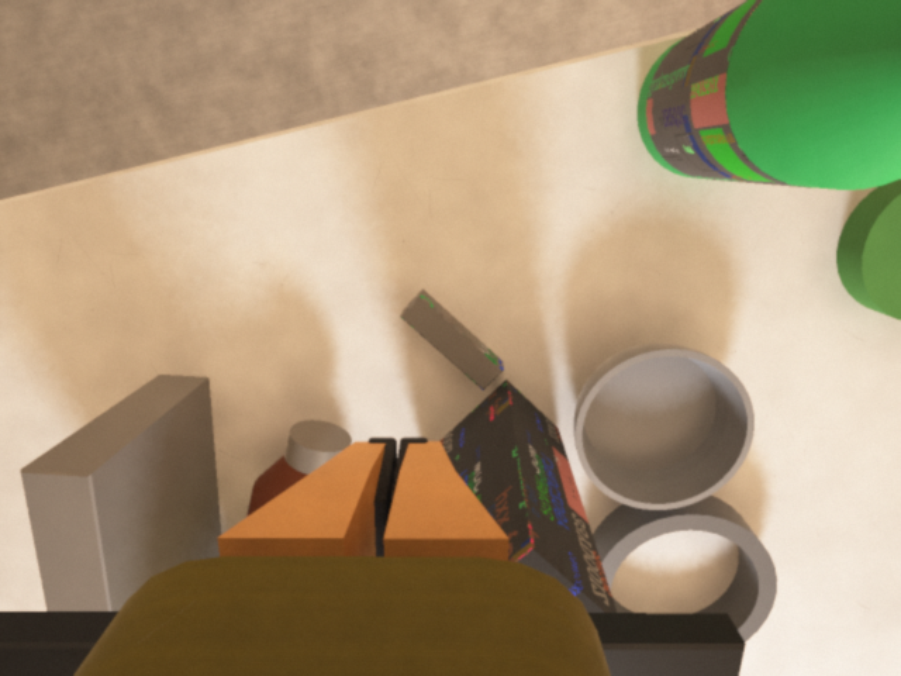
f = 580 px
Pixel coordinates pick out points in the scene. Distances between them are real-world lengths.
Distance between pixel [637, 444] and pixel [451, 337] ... 11.1 cm
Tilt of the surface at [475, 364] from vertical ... 90 degrees
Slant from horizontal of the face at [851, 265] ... 90 degrees
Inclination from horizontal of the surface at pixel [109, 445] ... 90 degrees
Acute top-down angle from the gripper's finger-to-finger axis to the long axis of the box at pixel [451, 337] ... 42 degrees
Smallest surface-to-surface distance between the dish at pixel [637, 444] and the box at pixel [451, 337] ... 3.8 cm
